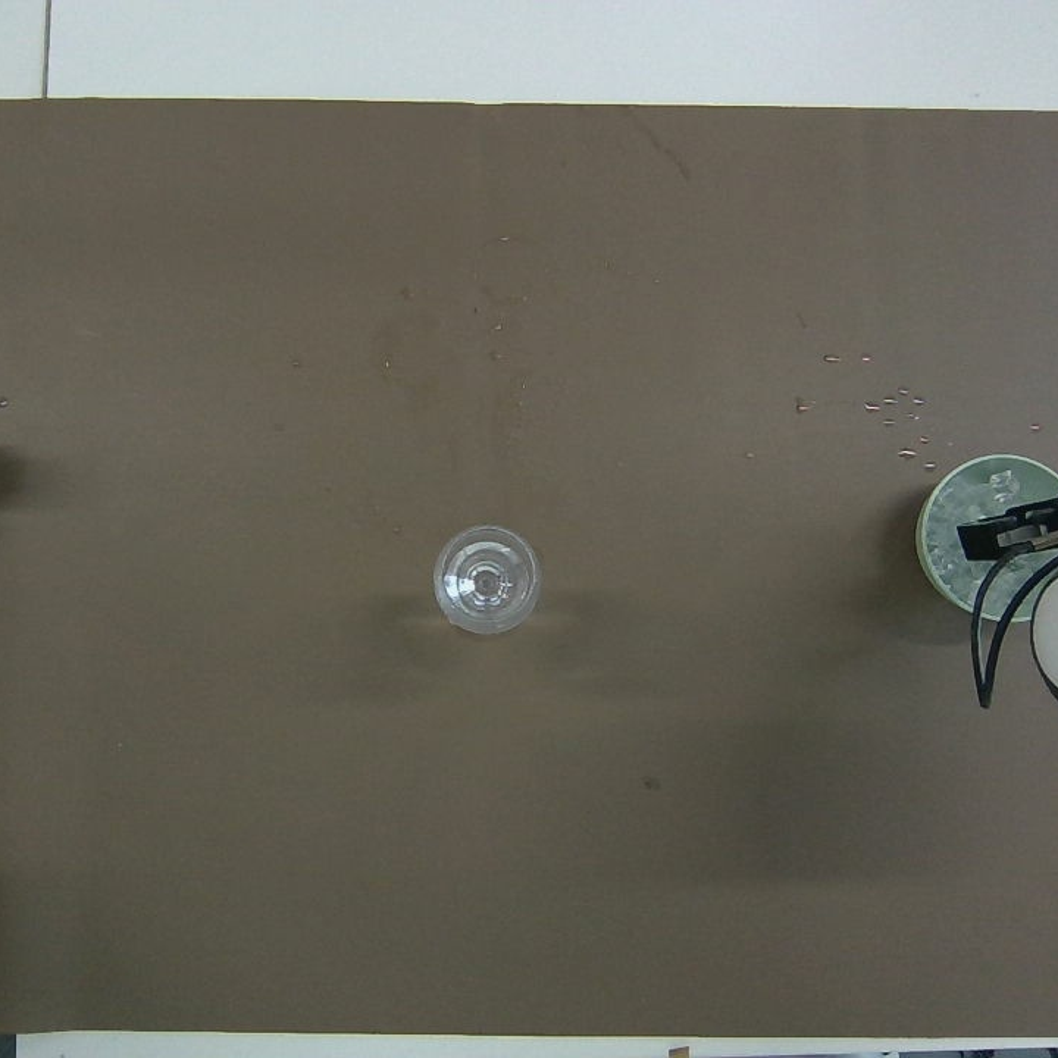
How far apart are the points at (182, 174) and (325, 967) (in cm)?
68.7
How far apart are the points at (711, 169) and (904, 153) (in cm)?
17.2
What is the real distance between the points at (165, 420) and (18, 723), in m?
0.281
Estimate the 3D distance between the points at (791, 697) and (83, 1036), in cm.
64.2
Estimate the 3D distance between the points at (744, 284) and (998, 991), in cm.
62.1
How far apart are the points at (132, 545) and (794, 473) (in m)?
0.567
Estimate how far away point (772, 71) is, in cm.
90.7
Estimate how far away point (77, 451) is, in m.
0.865
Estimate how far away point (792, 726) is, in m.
0.842
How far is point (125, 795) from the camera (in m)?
0.836
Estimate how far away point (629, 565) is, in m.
0.851
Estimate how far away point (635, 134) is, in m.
0.895
